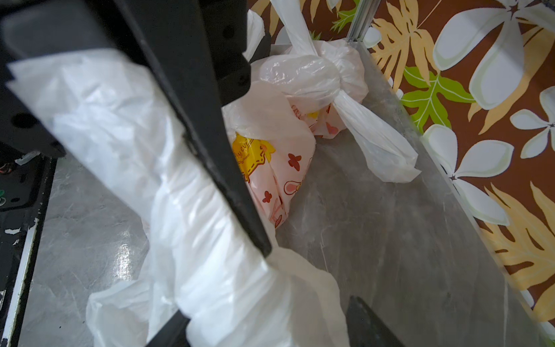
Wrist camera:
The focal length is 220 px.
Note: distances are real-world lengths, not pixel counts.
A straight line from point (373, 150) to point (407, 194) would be 16.8cm long.
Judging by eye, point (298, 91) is 34.7cm from the camera.
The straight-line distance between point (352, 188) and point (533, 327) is 33.4cm.
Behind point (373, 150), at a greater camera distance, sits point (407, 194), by 10.6cm.
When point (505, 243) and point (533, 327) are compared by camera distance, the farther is point (505, 243).
